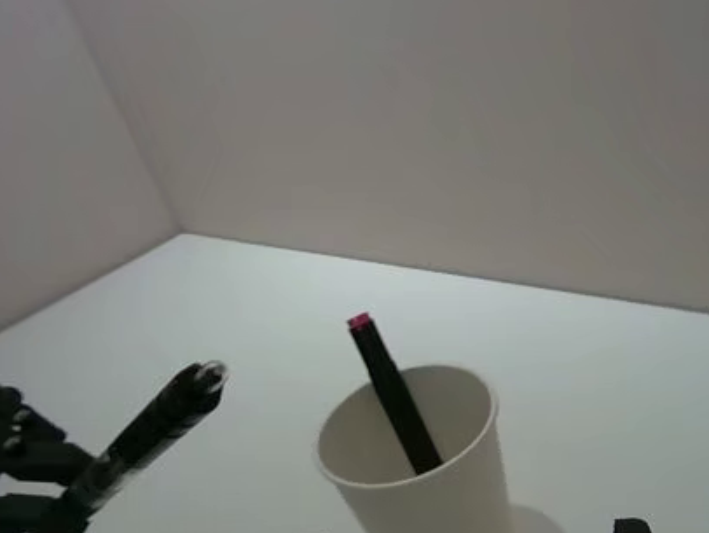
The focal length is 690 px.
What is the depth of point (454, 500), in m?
0.301
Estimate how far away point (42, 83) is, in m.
0.823
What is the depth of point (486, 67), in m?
0.535
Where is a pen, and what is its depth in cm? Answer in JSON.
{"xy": [163, 415], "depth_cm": 16.8}
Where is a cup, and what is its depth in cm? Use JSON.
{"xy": [425, 488], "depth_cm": 29.1}
